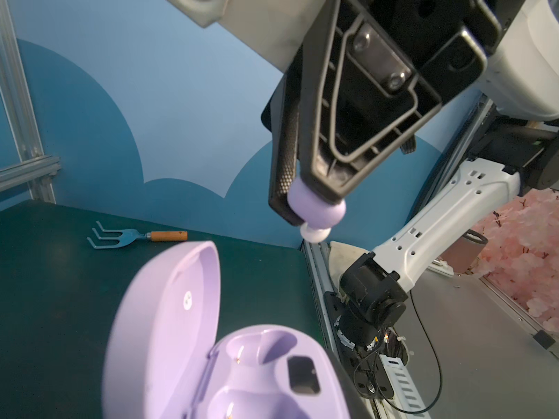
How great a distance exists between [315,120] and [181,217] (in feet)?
2.071

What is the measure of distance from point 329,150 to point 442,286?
2.470 feet

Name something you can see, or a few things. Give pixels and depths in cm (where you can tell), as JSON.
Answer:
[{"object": "blue hand rake", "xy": [128, 236], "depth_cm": 49.8}, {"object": "case", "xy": [259, 362]}, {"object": "lilac earbud", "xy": [316, 213], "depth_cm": 8.2}]

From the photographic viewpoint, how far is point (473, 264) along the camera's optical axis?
0.791 m

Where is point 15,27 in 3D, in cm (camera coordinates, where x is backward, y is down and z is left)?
(-45.7, -33.1, 51.2)

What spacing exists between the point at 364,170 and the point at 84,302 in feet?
1.504

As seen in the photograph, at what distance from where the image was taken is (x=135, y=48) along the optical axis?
19.33 inches

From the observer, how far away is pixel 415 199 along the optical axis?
69.6 cm

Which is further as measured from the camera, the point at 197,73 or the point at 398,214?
the point at 398,214

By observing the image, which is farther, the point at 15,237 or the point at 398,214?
the point at 398,214

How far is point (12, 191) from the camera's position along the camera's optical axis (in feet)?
1.640

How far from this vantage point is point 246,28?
0.396 feet

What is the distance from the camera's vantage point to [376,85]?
0.103m

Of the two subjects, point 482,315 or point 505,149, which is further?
point 482,315

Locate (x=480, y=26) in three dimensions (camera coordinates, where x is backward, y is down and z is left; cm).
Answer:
(-10.9, -6.8, -8.0)

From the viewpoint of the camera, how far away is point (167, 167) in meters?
0.589

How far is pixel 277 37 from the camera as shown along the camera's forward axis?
0.406 feet

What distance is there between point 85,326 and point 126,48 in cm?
49.7
